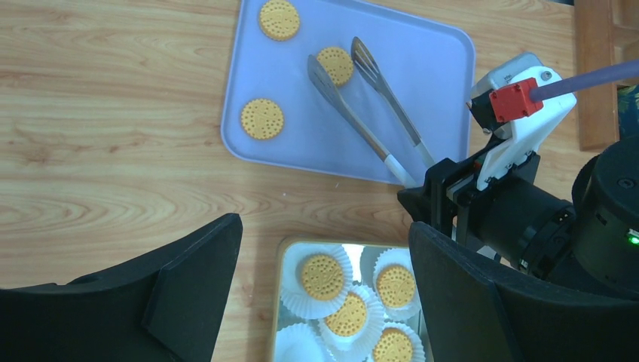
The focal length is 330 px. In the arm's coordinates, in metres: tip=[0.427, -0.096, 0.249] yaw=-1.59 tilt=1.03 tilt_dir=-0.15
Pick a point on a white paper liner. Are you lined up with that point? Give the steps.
White paper liner: pixel (309, 308)
Spot straight below the gripper: (281, 226)
Error right in the image ~ 0.031 m
Error up in the image ~ -0.085 m
Image right, in the arm's axes = (cos(yaw), sin(yaw)) = (cos(-1.59), sin(-1.59)) = (-0.019, -1.000)
Image up, in the arm's axes = (-sin(yaw), cos(yaw)) = (1.000, -0.019)
Move = error right * image right + error up * image up = 0.031 * (-0.019, -1.000) + (-0.085) * (1.000, -0.019) = (-0.086, -0.029) m
New position = tip + move = (0.427, -0.096) + (-0.086, -0.029) = (0.341, -0.125) m
Length of the move = sqrt((-0.086)**2 + (-0.029)**2) = 0.091 m
Lined up (within 0.02 m)? 0.091 >= 0.02, so no
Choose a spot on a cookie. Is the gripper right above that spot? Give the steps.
Cookie: pixel (334, 56)
Spot straight below the gripper: (281, 226)
Error right in the image ~ 0.054 m
Error up in the image ~ 0.206 m
Image right, in the arm's axes = (cos(yaw), sin(yaw)) = (cos(-1.59), sin(-1.59)) = (-0.019, -1.000)
Image up, in the arm's axes = (-sin(yaw), cos(yaw)) = (1.000, -0.019)
Move = error right * image right + error up * image up = 0.054 * (-0.019, -1.000) + 0.206 * (1.000, -0.019) = (0.205, -0.058) m
New position = tip + move = (0.427, -0.096) + (0.205, -0.058) = (0.632, -0.154) m
Length of the move = sqrt(0.205**2 + (-0.058)**2) = 0.213 m
Lined up (within 0.02 m)? 0.213 >= 0.02, so no
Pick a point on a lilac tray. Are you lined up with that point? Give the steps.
Lilac tray: pixel (422, 49)
Spot straight below the gripper: (281, 226)
Error right in the image ~ 0.175 m
Error up in the image ~ 0.237 m
Image right, in the arm's axes = (cos(yaw), sin(yaw)) = (cos(-1.59), sin(-1.59)) = (-0.019, -1.000)
Image up, in the arm's axes = (-sin(yaw), cos(yaw)) = (1.000, -0.019)
Move = error right * image right + error up * image up = 0.175 * (-0.019, -1.000) + 0.237 * (1.000, -0.019) = (0.234, -0.180) m
New position = tip + move = (0.427, -0.096) + (0.234, -0.180) = (0.661, -0.276) m
Length of the move = sqrt(0.234**2 + (-0.180)**2) = 0.295 m
Lined up (within 0.02 m)? 0.295 >= 0.02, so no
